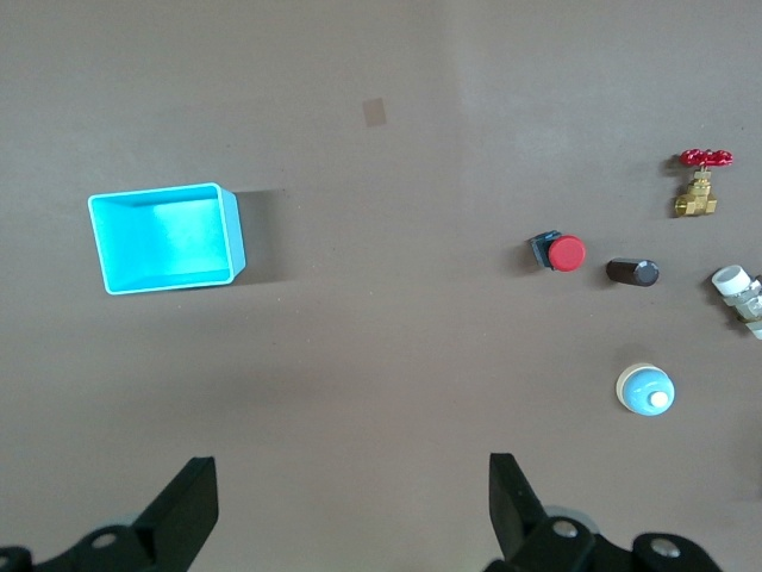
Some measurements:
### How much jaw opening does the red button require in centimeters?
3.8

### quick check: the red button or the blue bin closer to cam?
red button

